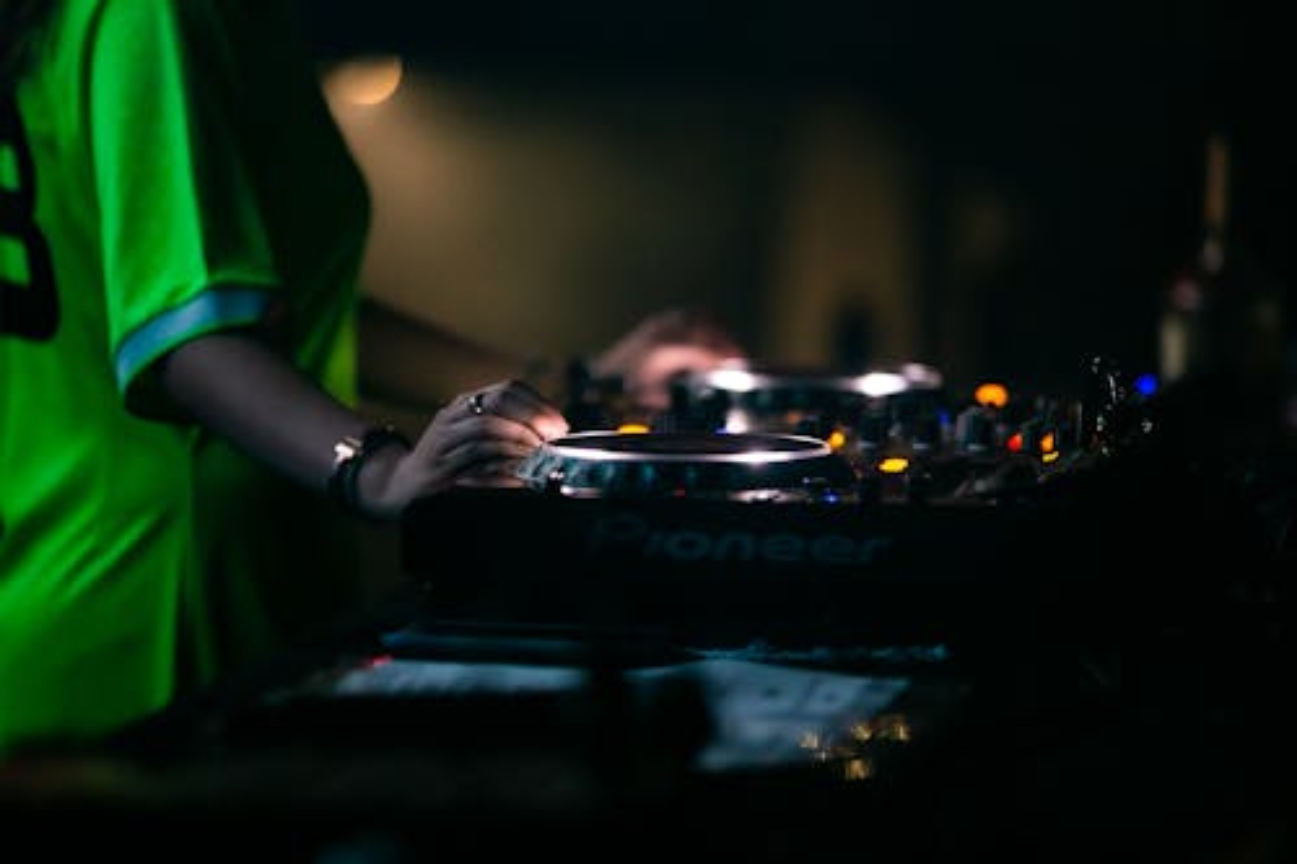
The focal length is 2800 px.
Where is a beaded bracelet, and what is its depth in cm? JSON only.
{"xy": [356, 463], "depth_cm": 176.7}
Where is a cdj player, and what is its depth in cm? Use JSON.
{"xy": [846, 520], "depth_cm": 150.0}
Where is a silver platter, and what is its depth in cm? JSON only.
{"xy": [691, 468], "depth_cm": 157.4}
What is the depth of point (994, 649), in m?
1.530
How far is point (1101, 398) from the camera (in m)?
1.738
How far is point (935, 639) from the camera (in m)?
1.516
